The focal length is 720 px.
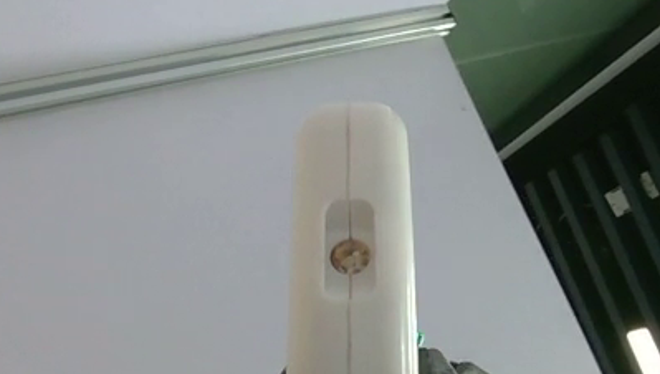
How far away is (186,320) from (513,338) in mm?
410

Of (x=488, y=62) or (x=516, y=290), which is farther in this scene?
(x=488, y=62)

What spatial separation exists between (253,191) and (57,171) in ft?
0.721

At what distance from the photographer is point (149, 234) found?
2.687 ft

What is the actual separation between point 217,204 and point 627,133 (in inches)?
70.29

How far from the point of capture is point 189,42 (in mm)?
886

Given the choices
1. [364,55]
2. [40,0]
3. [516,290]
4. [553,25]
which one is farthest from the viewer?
[553,25]

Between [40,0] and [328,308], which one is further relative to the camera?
[40,0]

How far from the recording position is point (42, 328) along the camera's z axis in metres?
0.749

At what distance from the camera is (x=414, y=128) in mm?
968

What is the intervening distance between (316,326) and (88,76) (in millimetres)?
818

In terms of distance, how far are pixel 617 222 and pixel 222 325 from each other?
1.868 metres

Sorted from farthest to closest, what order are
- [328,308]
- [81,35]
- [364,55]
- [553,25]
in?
1. [553,25]
2. [364,55]
3. [81,35]
4. [328,308]

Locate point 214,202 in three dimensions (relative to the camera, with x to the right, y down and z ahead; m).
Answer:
(-0.135, 0.021, 0.854)

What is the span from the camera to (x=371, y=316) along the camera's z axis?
8.8 cm

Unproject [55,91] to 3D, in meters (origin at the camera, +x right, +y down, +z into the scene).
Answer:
(-0.305, -0.103, 0.831)

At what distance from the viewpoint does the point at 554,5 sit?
71.34 inches

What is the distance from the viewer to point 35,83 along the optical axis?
82.5cm

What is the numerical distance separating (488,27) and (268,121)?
40.51 inches

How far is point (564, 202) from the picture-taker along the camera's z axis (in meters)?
2.515

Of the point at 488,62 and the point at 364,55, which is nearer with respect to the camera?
the point at 364,55

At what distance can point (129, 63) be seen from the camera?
86.8 centimetres

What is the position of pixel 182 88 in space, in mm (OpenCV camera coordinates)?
(-177, -116, 897)
